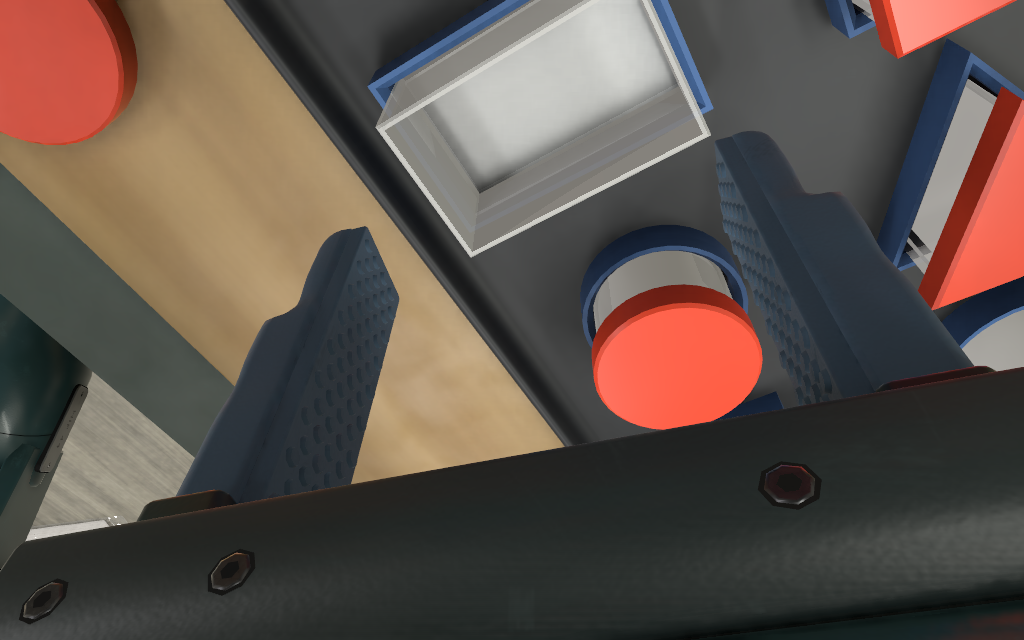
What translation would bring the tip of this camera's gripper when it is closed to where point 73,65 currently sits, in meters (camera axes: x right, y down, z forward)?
(-0.130, -0.051, 0.050)

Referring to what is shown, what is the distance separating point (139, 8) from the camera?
0.201 m

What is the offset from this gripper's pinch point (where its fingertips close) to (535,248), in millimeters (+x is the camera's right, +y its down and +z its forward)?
(1, -3, 82)

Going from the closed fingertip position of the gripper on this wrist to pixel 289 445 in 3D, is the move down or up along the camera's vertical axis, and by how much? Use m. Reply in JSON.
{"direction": "down", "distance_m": 0.038}

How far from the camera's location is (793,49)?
19.5cm

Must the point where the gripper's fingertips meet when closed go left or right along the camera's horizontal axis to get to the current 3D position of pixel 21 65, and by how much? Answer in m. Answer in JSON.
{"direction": "left", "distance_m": 0.145}

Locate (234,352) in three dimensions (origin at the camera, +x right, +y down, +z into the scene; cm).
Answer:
(-10.7, 1.2, 27.5)

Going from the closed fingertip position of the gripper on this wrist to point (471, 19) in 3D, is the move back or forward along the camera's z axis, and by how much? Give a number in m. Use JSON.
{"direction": "forward", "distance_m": 0.030}

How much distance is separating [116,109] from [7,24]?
0.105ft

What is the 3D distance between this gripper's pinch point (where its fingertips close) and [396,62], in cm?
7.5

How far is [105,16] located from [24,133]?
4.8 centimetres

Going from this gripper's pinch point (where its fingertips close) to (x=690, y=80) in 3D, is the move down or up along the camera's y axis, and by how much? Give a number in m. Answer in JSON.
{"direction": "up", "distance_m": 0.043}

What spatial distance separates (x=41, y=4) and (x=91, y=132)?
36 millimetres

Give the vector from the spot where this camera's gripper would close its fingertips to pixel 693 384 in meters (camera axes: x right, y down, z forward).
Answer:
(0.047, 0.039, 0.062)

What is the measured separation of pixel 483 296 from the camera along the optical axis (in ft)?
0.799

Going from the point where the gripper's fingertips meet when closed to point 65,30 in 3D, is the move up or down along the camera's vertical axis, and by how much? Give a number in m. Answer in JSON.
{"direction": "up", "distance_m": 0.059}

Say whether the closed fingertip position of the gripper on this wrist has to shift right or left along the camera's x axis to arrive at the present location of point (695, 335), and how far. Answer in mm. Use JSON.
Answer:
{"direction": "right", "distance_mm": 45}

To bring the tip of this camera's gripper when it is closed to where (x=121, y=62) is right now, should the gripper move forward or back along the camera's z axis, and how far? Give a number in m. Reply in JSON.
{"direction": "forward", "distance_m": 0.050}

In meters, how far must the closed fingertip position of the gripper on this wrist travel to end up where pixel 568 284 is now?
0.092

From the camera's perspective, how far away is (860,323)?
0.087m
